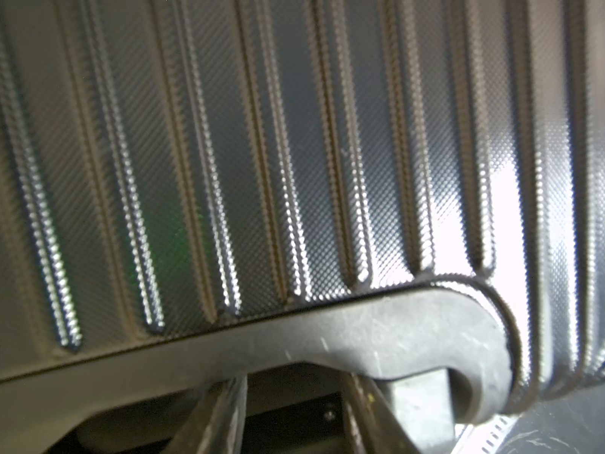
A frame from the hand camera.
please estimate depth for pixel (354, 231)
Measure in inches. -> 3.0 in.
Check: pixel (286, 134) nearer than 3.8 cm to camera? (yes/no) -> No.
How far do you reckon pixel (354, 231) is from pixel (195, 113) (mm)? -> 53 mm.
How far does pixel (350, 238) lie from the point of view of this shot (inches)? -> 3.0 in.
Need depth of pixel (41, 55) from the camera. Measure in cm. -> 6.1 cm.
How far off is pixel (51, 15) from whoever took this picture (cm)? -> 6.0 cm.
